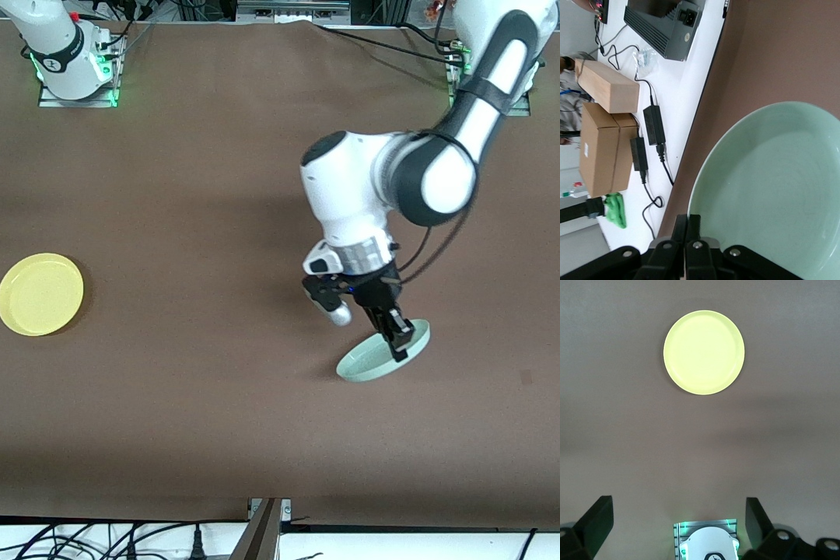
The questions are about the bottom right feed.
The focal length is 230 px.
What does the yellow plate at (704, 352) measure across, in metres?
Somewhere near 0.19 metres.

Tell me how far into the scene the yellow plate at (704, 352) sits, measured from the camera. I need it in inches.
The camera is 21 inches from the yellow plate at (704, 352).

